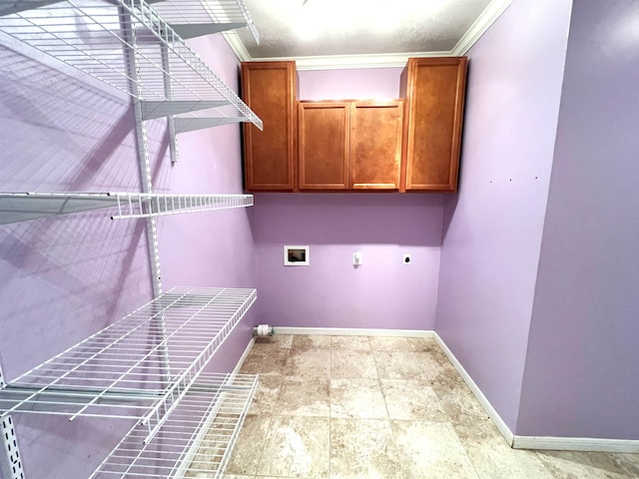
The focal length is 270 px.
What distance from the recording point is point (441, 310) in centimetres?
244

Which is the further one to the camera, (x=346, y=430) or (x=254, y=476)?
(x=346, y=430)

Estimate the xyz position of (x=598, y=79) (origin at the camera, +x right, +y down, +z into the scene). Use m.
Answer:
(1.20, -0.69, 1.14)

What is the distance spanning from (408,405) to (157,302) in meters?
1.64

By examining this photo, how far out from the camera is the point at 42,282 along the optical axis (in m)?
0.65

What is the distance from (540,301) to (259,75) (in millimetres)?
2305

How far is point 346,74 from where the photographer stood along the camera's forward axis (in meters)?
2.26

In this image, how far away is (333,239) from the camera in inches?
98.7

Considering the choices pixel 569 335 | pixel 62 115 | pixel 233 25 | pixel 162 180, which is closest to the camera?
pixel 62 115

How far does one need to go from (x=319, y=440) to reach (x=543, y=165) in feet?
6.05

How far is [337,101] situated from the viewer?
206 centimetres

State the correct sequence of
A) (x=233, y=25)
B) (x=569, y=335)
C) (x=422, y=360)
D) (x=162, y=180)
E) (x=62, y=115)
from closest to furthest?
1. (x=62, y=115)
2. (x=233, y=25)
3. (x=162, y=180)
4. (x=569, y=335)
5. (x=422, y=360)

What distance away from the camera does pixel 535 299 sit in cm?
132

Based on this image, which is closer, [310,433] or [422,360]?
[310,433]

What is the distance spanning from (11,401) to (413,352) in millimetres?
2426

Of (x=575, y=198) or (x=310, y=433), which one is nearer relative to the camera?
(x=575, y=198)

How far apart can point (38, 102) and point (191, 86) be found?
92 centimetres

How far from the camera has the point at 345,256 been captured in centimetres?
253

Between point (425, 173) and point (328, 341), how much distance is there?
172 centimetres

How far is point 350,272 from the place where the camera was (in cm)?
255

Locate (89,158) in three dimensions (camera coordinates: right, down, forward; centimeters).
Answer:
(-66, -23, 77)

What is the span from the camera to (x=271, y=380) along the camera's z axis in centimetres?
197

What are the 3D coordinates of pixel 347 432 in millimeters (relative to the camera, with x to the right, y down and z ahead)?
(165, 1123, 1545)
